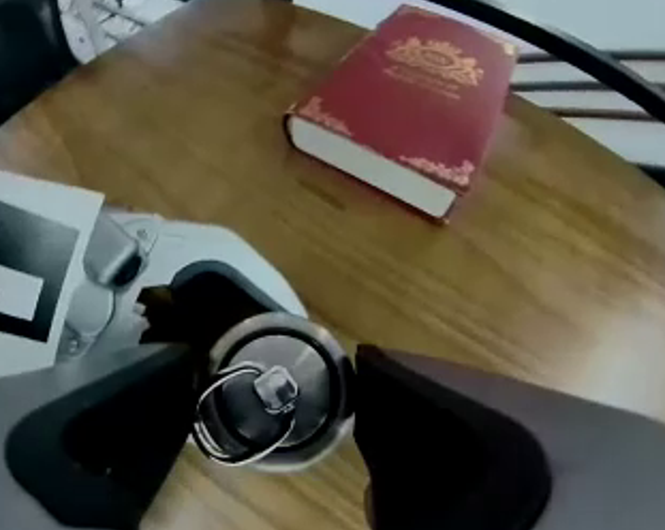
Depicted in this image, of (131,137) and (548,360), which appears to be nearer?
(548,360)

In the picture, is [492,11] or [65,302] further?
[492,11]

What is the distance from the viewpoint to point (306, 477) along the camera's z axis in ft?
0.690

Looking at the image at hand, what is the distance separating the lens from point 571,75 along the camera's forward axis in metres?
1.335

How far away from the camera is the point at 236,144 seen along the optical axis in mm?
303

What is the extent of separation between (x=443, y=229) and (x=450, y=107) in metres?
0.113

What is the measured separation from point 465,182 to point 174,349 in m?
0.229

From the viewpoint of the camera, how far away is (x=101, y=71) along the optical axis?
336mm

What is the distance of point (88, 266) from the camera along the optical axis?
11.7 centimetres

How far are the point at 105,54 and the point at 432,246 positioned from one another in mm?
534

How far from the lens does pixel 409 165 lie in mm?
246

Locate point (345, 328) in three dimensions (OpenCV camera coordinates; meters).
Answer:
(0.010, 0.048, 0.250)

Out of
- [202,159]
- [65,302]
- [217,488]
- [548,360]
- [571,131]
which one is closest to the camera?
[65,302]

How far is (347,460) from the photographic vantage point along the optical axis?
21.7 cm

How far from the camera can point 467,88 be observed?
0.937 feet

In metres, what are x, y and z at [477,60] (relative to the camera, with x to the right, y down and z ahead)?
(0.172, -0.218, 0.306)

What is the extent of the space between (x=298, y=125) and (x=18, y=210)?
229 mm
